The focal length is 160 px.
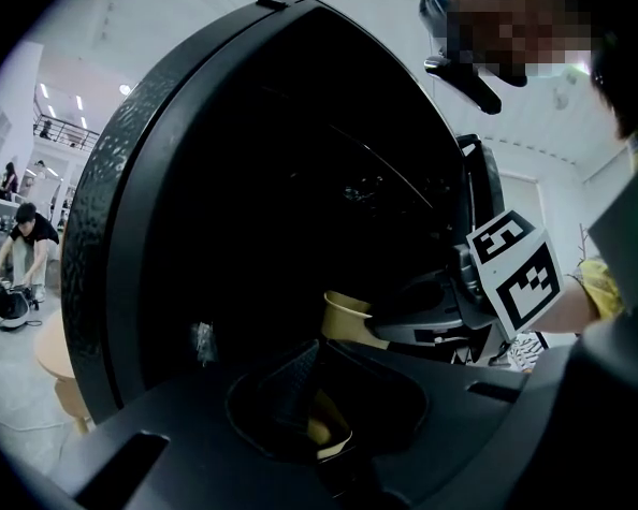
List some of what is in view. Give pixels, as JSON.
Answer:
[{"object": "container", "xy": [347, 317]}]

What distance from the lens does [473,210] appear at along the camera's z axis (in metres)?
0.19

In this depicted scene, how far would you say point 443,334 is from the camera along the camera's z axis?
119 mm

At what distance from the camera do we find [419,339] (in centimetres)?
12.9

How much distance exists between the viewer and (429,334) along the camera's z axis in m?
0.12

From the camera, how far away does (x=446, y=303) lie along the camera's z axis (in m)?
0.13

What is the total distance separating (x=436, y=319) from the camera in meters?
0.12

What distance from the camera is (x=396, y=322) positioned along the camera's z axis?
13.8 cm
